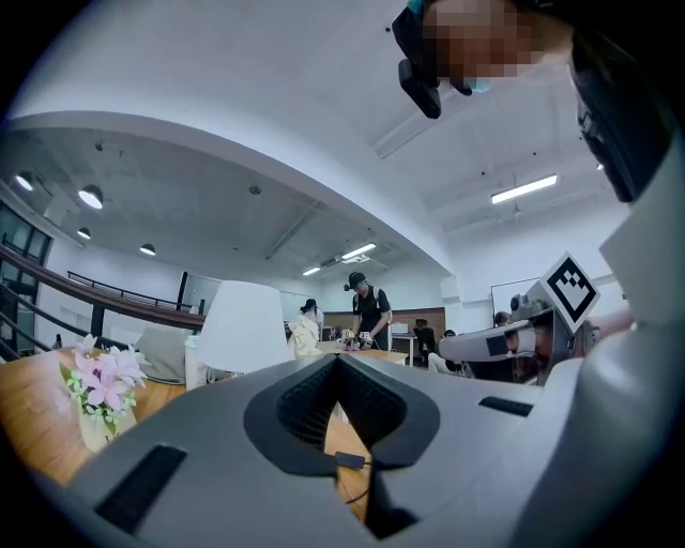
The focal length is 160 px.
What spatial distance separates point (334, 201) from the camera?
4.788ft

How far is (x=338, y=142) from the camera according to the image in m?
1.559

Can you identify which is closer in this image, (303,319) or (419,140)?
(303,319)

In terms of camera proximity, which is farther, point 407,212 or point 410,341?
point 410,341

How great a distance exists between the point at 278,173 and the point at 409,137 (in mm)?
1886

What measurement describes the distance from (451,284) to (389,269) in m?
1.903

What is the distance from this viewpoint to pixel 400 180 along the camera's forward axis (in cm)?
239.1

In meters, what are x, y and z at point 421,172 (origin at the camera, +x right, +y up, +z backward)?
(1.380, 1.738, -2.345)

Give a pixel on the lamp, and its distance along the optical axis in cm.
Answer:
(245, 328), 25.9 cm

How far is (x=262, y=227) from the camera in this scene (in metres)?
3.711

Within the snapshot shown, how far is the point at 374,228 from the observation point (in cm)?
186.6

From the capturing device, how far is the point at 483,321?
2645 mm

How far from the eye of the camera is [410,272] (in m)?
4.284

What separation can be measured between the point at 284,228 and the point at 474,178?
4226 mm

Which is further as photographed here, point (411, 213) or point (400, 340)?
point (400, 340)

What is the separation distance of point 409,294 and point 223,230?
5.248 metres

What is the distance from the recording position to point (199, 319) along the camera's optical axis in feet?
2.025

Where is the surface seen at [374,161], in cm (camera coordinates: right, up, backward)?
(46.7, 158.5, -197.6)
